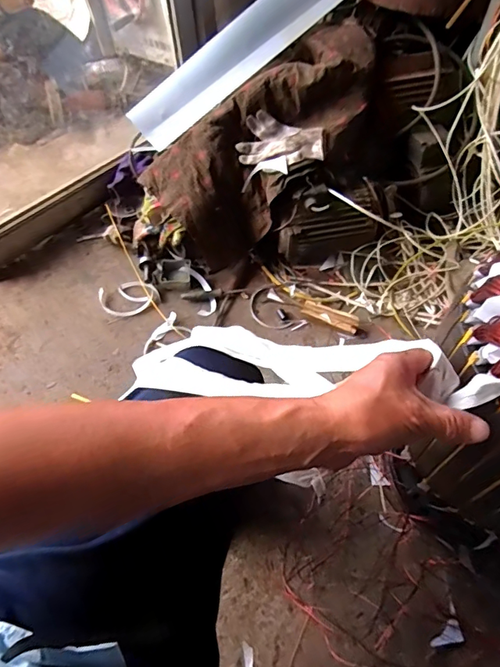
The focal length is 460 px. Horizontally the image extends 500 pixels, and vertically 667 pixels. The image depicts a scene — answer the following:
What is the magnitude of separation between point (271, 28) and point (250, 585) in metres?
1.207

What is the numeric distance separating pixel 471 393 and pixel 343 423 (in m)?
0.120

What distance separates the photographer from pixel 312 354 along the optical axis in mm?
470

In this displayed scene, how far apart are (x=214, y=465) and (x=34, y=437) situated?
116mm

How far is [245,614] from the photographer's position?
777 mm

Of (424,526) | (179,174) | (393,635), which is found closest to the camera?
(393,635)

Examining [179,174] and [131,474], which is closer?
[131,474]

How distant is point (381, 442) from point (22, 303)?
1.031 m

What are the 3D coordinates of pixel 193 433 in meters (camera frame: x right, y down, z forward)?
(-0.038, 0.067, 0.313)

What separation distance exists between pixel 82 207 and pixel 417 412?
3.709ft

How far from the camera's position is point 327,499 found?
859 mm

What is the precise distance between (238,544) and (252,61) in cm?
101.1

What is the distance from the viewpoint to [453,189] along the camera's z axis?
1.111 metres

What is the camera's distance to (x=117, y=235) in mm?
1172

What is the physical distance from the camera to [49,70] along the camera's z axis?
123.6 cm

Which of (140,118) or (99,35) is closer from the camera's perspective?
(140,118)

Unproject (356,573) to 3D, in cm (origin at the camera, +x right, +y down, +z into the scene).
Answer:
(18.1, 40.8, 80.0)

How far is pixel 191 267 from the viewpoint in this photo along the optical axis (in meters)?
1.124

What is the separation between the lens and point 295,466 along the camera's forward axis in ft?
1.068

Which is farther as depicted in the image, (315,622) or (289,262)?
(289,262)

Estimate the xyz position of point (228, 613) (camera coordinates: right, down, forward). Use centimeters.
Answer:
(-3.5, 45.8, 78.0)

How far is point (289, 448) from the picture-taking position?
31.8 cm

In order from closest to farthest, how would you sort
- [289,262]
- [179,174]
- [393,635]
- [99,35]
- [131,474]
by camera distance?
1. [131,474]
2. [393,635]
3. [179,174]
4. [289,262]
5. [99,35]
